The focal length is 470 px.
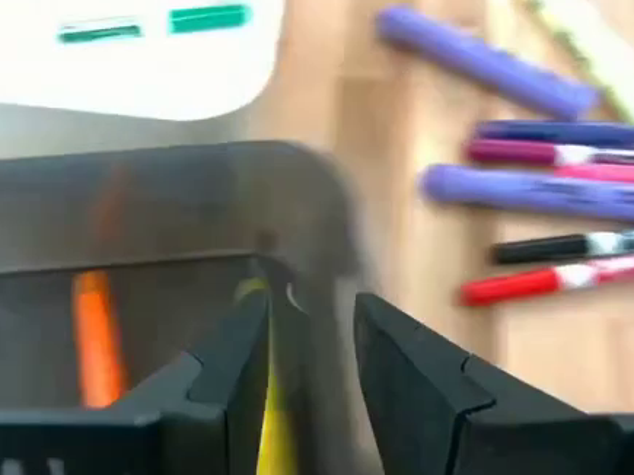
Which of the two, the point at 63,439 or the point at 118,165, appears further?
the point at 118,165

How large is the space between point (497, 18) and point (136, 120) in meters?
0.237

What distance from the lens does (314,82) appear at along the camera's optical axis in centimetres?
26.3

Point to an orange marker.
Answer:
(96, 334)

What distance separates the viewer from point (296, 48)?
0.271 metres

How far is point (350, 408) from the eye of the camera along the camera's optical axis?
20.1 centimetres

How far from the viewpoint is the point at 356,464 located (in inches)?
7.61

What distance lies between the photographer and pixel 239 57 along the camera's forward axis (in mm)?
259

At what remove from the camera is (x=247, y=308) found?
0.307ft

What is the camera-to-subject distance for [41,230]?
0.180 meters

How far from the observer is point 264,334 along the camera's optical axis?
87mm

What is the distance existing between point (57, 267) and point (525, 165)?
239 millimetres

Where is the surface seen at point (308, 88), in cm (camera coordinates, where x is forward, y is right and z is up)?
(26.2, -0.5, 8.3)

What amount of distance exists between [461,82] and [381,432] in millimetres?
231

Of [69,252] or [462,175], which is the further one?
[462,175]

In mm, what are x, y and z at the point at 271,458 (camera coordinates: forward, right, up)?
(191, -19, -90)

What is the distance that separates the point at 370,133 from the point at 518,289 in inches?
4.17

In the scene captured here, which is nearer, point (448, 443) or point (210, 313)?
point (448, 443)
